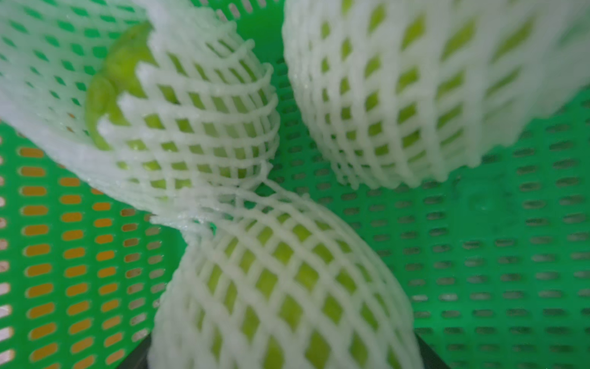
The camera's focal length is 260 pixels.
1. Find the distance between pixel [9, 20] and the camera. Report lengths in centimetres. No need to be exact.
8 centimetres
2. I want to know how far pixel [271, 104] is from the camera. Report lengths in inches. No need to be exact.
4 inches
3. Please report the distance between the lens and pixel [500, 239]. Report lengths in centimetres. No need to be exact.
12 centimetres
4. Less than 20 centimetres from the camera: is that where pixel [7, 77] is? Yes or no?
Yes
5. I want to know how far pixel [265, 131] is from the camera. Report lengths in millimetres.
113 millimetres
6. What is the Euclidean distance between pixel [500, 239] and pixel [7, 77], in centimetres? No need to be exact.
20 centimetres
